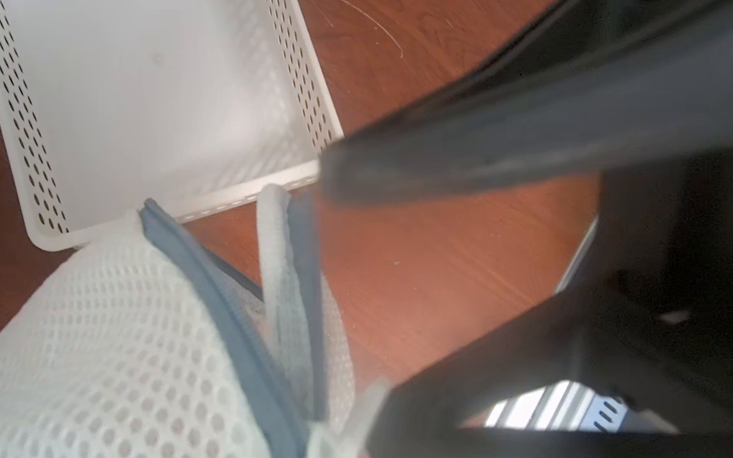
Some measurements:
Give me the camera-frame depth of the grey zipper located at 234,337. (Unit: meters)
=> 0.080 m.
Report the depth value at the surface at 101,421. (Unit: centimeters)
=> 6.9 cm.
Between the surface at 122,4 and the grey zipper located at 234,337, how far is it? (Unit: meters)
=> 0.473 m.
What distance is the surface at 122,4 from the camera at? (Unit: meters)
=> 0.430 m.
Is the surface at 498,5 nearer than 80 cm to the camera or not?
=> Yes.
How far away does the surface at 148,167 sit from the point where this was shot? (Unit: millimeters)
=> 403 mm.
